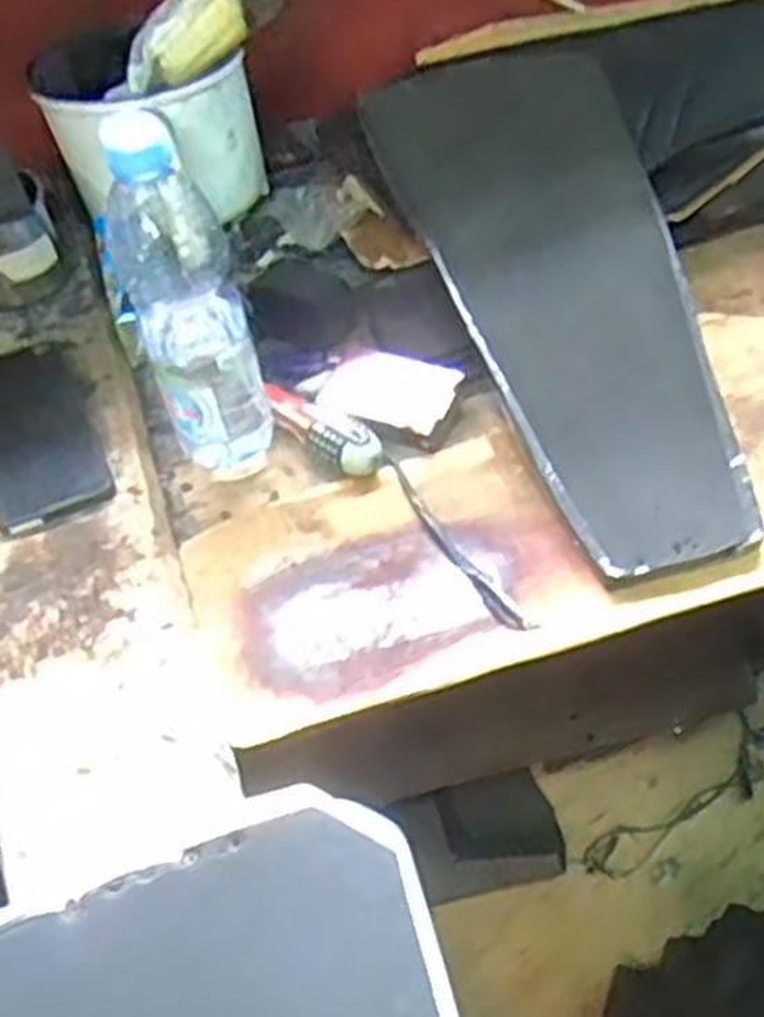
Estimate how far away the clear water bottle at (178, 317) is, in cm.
62.6
